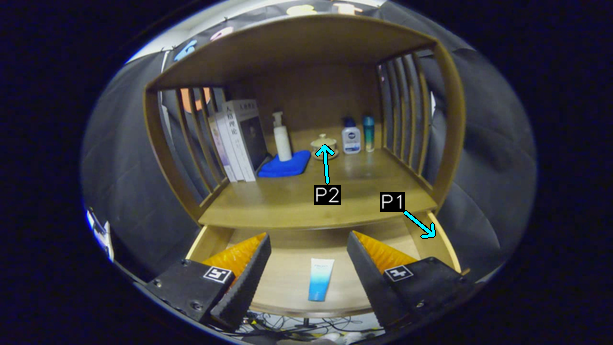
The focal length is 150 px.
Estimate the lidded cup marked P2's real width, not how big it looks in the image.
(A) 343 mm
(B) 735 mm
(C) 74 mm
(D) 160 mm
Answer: C
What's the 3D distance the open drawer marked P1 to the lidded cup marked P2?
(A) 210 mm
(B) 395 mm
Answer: B
